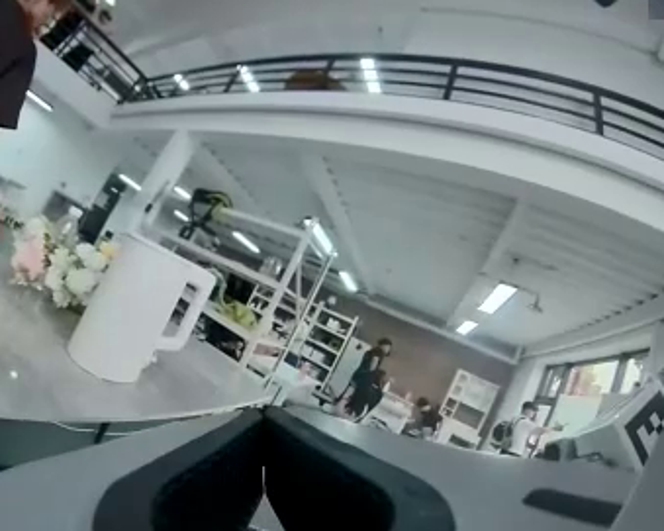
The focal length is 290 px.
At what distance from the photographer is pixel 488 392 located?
5970 mm

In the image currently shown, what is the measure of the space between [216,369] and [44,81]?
207.53 inches

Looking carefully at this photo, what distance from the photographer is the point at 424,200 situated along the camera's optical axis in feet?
10.746

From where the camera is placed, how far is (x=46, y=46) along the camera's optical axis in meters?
2.472

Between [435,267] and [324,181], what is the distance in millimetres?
2467

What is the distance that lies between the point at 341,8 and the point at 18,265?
16.517 ft

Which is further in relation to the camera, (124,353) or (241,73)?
(241,73)

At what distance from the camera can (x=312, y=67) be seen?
3.158m

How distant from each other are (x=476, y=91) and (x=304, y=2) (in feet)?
10.328

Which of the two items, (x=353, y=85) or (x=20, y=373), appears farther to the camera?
(x=353, y=85)

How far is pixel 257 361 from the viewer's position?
2446 millimetres

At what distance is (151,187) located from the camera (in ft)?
9.475

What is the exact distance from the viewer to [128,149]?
4.685 metres

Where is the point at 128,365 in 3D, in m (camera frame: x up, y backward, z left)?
(-0.180, -0.420, 0.344)

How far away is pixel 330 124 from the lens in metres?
2.433

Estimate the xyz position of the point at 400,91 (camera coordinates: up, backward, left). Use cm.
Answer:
(175.4, -284.8, -76.5)

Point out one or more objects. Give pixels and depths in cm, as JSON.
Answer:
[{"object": "white kettle", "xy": [136, 310], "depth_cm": 42.0}]

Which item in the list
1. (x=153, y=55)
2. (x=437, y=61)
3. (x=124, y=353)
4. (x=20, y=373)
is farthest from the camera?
(x=153, y=55)
